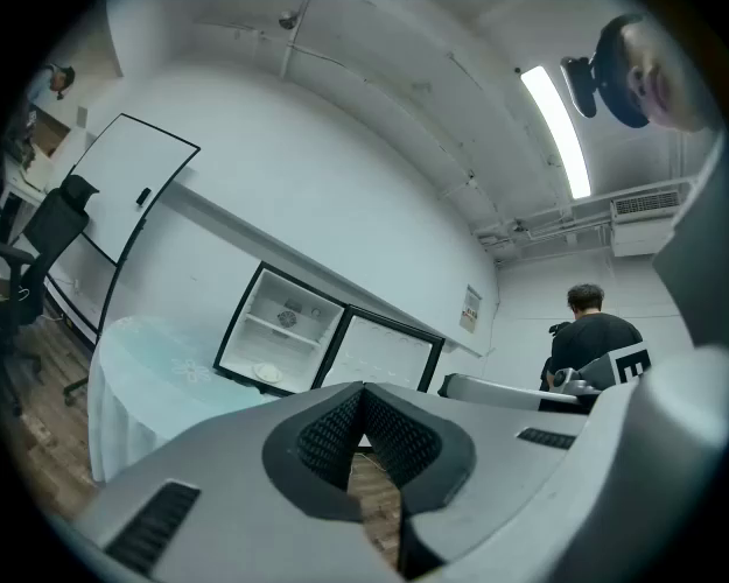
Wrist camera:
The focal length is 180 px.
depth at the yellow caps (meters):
No yellow caps in view.
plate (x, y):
x=266, y=372
